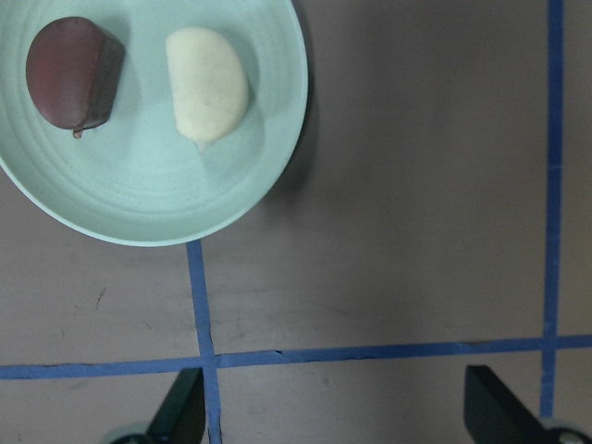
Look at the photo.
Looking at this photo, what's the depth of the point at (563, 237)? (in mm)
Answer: 286 millimetres.
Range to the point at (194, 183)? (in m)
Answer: 0.277 metres.
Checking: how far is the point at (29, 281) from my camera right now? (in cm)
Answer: 29.3 centimetres.
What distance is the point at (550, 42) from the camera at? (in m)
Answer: 0.266 metres.
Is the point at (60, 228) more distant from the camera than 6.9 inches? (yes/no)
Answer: Yes.
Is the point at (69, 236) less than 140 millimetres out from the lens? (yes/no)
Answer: No.
